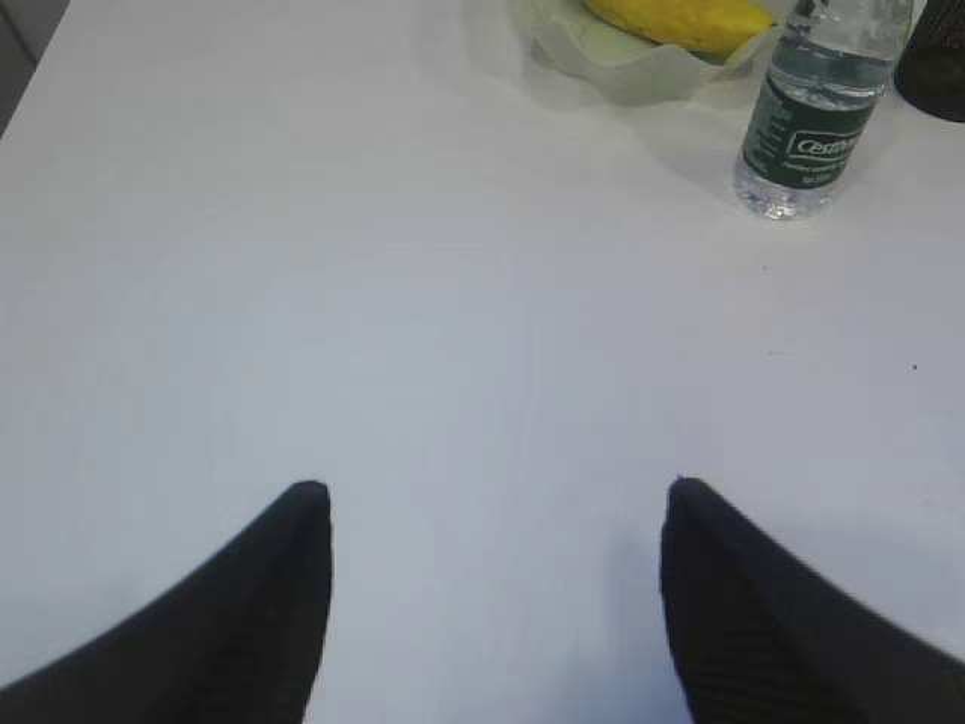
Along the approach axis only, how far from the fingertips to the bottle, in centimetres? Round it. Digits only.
31

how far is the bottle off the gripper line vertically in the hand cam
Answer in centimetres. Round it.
4 up

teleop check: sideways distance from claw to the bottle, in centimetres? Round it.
17 right

